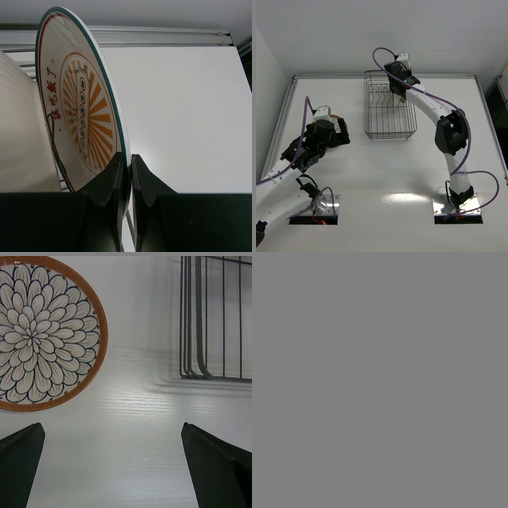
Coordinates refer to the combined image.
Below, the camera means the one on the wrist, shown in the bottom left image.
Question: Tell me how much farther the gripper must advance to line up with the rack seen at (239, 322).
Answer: It's 10.6 in.

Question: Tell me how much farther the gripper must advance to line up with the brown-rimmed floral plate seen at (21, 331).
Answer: It's 7.7 in.

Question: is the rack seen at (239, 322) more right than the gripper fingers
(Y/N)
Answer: Y

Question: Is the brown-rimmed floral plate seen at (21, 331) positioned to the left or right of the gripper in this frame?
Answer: left

